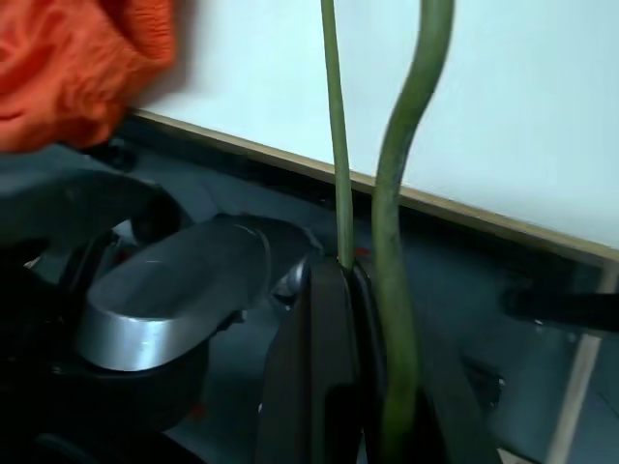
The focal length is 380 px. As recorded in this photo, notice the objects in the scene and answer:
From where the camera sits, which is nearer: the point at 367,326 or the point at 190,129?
the point at 367,326

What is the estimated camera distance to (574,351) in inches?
31.54

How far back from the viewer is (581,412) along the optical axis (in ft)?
2.519

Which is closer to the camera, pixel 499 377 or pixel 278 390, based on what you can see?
pixel 278 390

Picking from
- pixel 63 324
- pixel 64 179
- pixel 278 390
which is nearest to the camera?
pixel 278 390

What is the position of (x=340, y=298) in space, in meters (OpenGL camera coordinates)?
(0.007, -0.013, -0.074)

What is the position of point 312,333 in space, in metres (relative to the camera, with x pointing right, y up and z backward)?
(0.001, -0.017, -0.066)

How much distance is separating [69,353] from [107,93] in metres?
0.176

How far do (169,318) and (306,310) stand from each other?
0.200 meters

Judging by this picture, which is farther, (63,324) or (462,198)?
(63,324)

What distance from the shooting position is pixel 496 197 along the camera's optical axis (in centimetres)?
13.7

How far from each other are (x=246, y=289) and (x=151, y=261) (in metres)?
0.082

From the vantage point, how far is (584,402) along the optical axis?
0.769 m

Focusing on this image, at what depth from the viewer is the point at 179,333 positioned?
24.9cm

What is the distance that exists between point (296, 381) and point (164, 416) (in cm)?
25.1

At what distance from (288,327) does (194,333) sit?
210 millimetres

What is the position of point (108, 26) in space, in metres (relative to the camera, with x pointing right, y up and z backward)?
(-0.077, 0.081, -0.147)

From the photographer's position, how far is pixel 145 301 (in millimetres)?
253

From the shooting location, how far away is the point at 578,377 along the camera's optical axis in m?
0.778

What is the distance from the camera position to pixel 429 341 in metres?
0.067

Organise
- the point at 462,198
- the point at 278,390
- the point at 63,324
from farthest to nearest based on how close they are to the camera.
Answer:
1. the point at 63,324
2. the point at 462,198
3. the point at 278,390

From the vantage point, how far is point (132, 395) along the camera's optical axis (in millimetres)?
246
